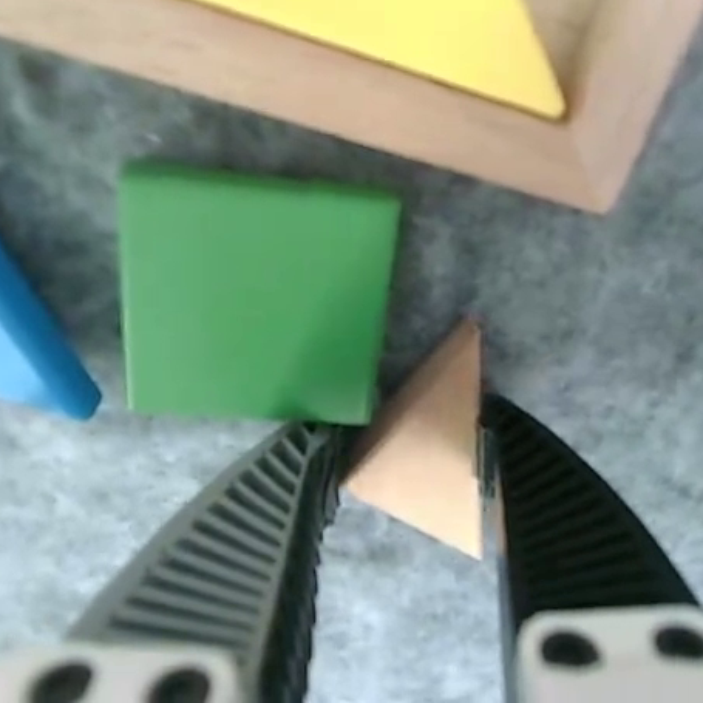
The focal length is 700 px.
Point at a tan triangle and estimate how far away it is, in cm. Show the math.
Pixel: (421, 472)
Edges: (358, 439), (479, 438)
Size in the image = sqrt((479 - 358)^2 + (439 - 438)^2) = 121 px
Real size: about 2.1 cm
Distance from the camera = focal length * real size / size in the image = 700 * 2.1 / 121 = 12.1 cm
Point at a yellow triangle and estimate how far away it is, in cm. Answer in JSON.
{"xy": [390, 17], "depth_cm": 8.3}
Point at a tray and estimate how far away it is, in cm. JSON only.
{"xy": [621, 99], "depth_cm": 9.1}
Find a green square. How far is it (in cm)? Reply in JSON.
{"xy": [255, 294], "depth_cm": 9.8}
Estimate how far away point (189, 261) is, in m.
0.095
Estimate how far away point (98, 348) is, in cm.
11.0
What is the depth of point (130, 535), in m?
0.129
